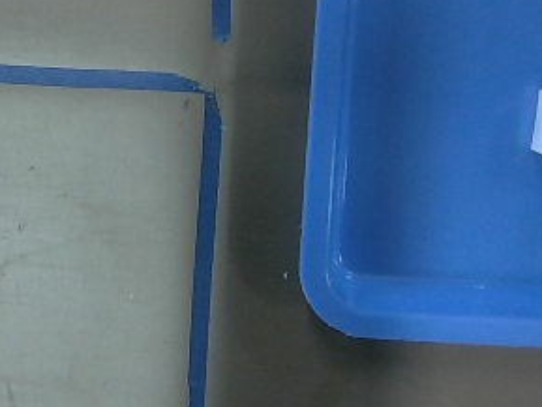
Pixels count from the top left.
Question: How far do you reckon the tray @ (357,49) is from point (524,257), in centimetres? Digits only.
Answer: 14.6

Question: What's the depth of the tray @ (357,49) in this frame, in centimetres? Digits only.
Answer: 46.0

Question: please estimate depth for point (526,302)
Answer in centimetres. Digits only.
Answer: 48.6

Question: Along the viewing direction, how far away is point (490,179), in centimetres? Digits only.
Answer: 48.3

